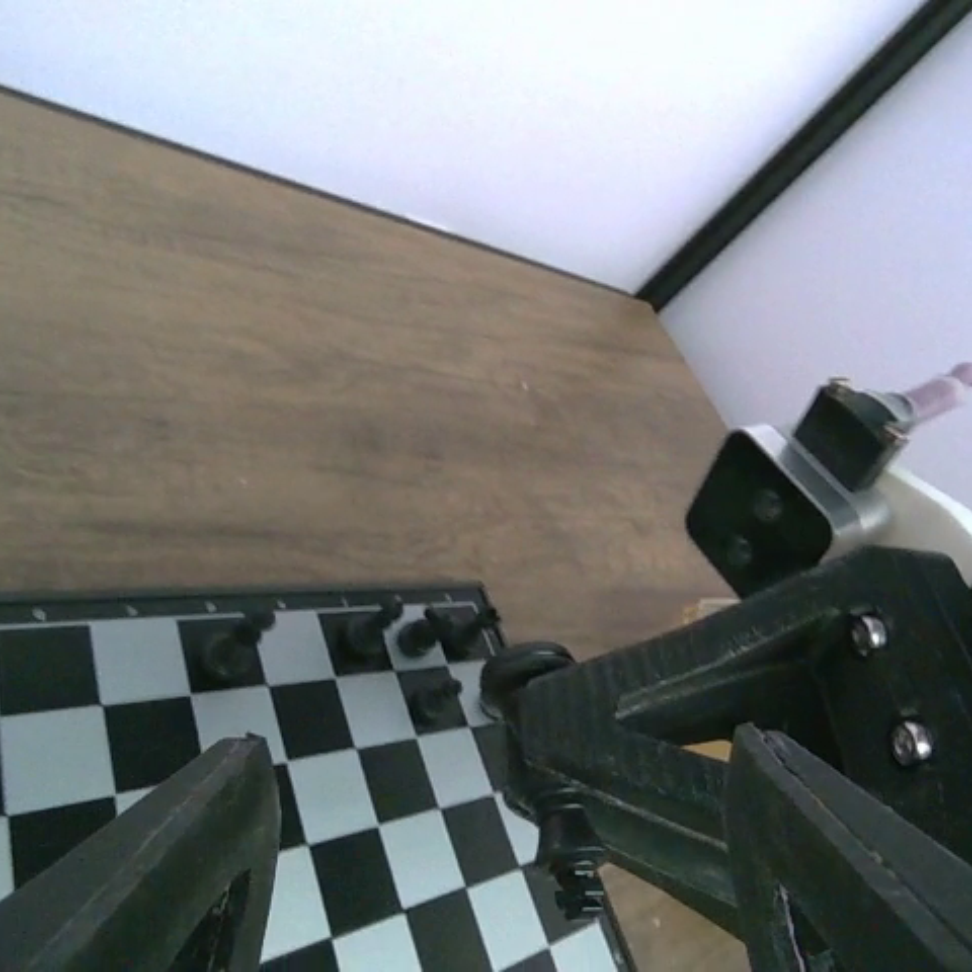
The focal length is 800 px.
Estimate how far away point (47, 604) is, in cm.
28.5
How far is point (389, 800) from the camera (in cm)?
32.3
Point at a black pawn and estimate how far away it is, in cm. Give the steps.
Location: (434, 703)
Edges: (410, 712), (457, 695)
Size in pixels = sqrt((457 - 410)^2 + (712 - 695)^2) = 50 px
True size: about 2.3 cm
Depth = focal length * true size / size in pixels = 800 * 2.3 / 50 = 36.8 cm
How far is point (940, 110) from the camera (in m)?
0.74
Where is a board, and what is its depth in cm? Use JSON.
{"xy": [11, 719], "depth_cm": 25.6}
